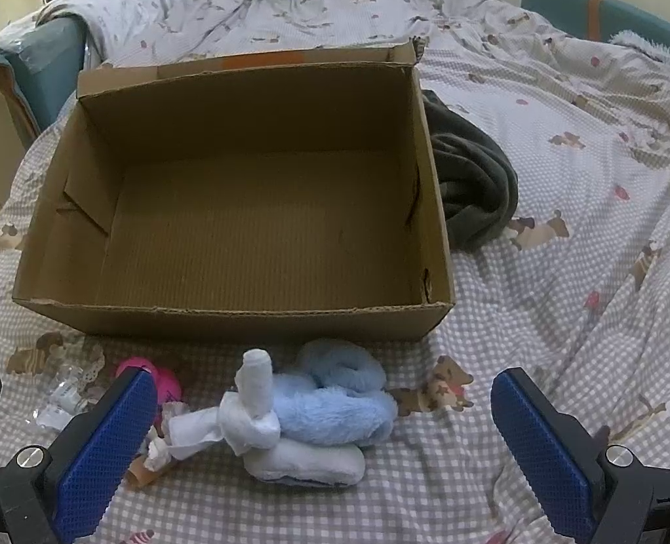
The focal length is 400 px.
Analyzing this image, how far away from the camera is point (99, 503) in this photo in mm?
68

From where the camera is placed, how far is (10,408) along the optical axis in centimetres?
23.5

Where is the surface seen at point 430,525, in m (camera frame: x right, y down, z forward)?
(0.053, 0.140, 0.185)

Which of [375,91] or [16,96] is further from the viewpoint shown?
[16,96]

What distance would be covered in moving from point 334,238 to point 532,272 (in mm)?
182

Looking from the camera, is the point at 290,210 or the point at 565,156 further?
the point at 565,156

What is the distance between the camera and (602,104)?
0.578m

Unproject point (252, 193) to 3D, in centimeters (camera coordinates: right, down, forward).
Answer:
(-7.4, -7.0, 35.0)

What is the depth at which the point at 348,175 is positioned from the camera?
1.156 feet

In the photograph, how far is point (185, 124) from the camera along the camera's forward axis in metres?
0.320

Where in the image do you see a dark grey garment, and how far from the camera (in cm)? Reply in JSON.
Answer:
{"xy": [474, 183], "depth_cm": 34.4}

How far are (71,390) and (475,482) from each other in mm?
285

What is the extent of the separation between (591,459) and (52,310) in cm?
28.8

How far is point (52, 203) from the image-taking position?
254mm

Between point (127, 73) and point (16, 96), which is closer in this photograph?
point (127, 73)

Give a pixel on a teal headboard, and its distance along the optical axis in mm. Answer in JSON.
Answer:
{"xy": [592, 6], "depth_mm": 884}

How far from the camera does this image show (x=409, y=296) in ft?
1.012

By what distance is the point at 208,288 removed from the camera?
317 millimetres

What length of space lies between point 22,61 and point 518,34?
1.129 metres
